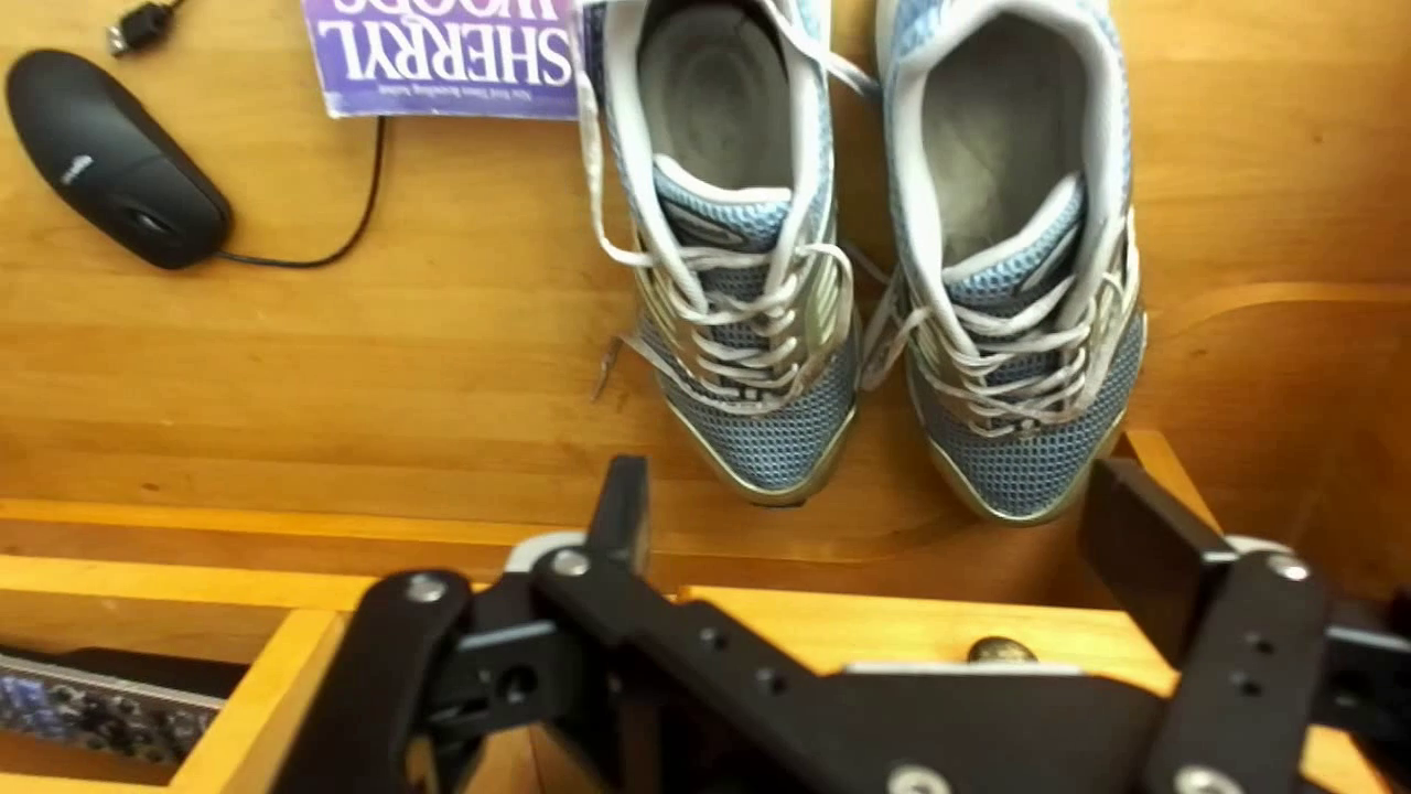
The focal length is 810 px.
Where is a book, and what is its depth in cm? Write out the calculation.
Pixel: (441, 55)
Opposite edges: (314, 60), (569, 60)
Size in the image = 569 - 314 = 255 px
Real size: about 9.9 cm
Depth = focal length * real size / size in the image = 810 * 9.9 / 255 = 31.4 cm
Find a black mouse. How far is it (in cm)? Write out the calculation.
Pixel: (116, 160)
Opposite edges: (66, 204), (157, 121)
Size in the image = sqrt((157 - 66)^2 + (204 - 121)^2) = 123 px
Real size: about 5.7 cm
Depth = focal length * real size / size in the image = 810 * 5.7 / 123 = 37.5 cm
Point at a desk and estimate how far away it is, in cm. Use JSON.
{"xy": [386, 376], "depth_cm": 45.6}
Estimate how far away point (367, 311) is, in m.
0.433
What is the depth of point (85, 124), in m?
0.365
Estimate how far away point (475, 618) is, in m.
0.109
